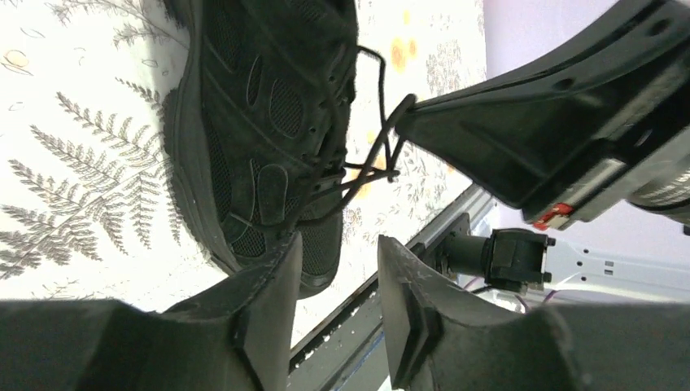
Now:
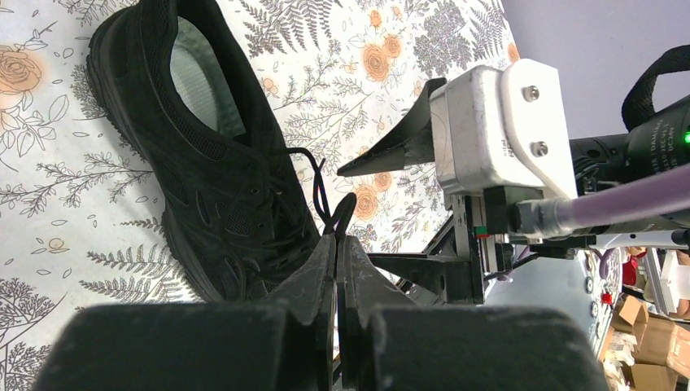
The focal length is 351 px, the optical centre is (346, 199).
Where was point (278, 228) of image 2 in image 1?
[324, 144]
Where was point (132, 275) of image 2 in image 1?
[105, 150]
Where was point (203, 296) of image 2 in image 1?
[186, 213]
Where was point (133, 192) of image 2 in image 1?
[143, 49]
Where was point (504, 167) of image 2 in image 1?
out of view
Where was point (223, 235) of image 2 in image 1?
[264, 126]
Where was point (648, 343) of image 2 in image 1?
out of view
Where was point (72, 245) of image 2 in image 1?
[39, 72]
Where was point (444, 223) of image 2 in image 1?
[414, 236]
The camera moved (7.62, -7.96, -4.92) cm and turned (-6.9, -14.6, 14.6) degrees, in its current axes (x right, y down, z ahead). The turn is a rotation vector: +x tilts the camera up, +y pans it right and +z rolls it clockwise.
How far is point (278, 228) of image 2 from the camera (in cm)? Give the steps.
Match in image 1: (324, 144)
Lens distortion: small
With the camera's turn undone = (324, 144) rotated by (6.9, 14.6, -14.6) degrees = (395, 95)
Disparity in y = 95 - 228 = -133 px
Pixels from centre = 95 - 199 = -104 px
Depth = (focal length × move down - pixels from centre × move ahead) / disparity = (351 × (-7.96) - (-104) × (-4.92)) / (-133) = (-2793.96 - 511.68) / (-133) = -3305.64 / (-133) = 24.9 cm
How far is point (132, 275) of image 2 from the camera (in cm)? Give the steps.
Match in image 1: (105, 150)
Lens distortion: small
With the camera's turn undone = (105, 150) rotated by (6.9, 14.6, -14.6) degrees = (208, 161)
Disparity in y = 161 - 275 = -114 px
Pixels from centre = 161 - 199 = -38 px
Depth = (focal length × move down - pixels from centre × move ahead) / disparity = (351 × (-7.96) - (-38) × (-4.92)) / (-114) = (-2793.96 - 186.96) / (-114) = -2980.92 / (-114) = 26.1 cm
